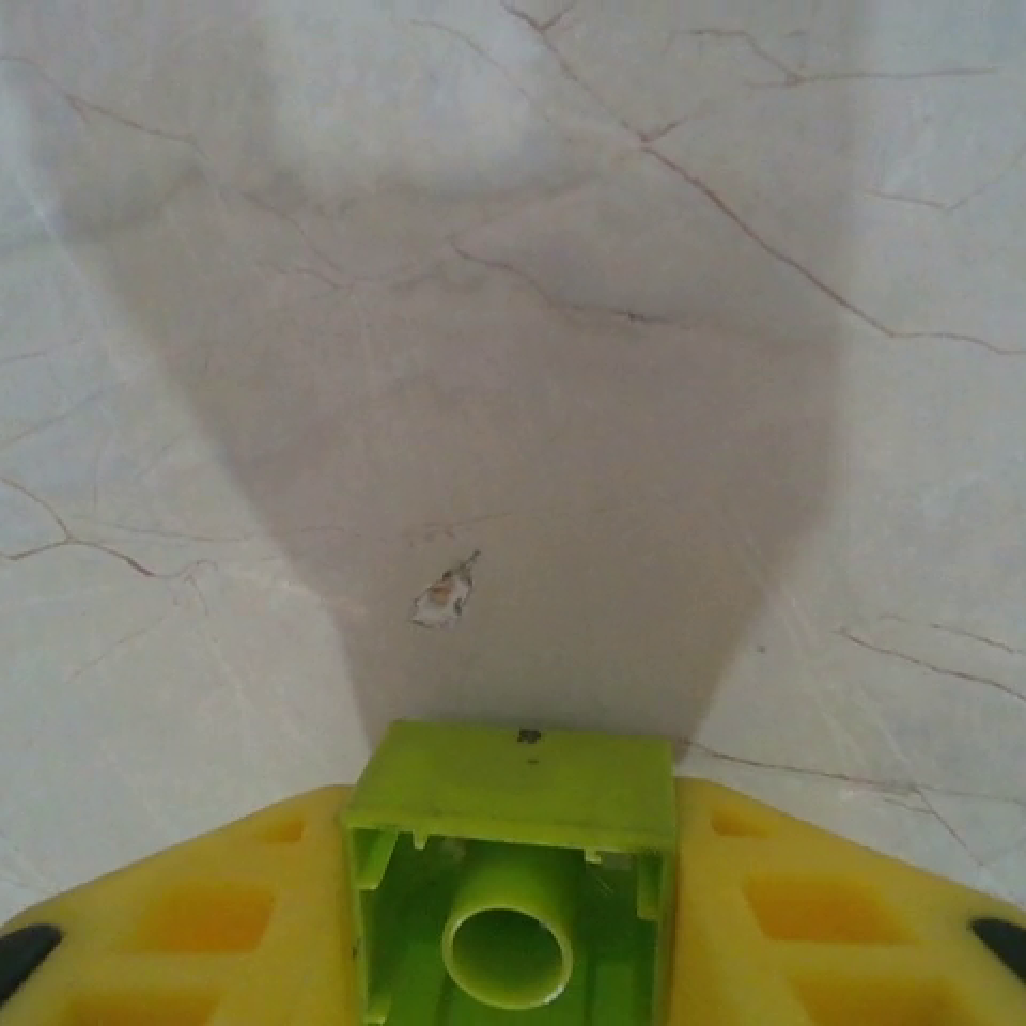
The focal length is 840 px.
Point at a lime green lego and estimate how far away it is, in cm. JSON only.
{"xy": [511, 853], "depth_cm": 8.3}
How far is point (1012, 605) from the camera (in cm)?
8.6
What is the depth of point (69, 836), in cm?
11.7
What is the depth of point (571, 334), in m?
0.09
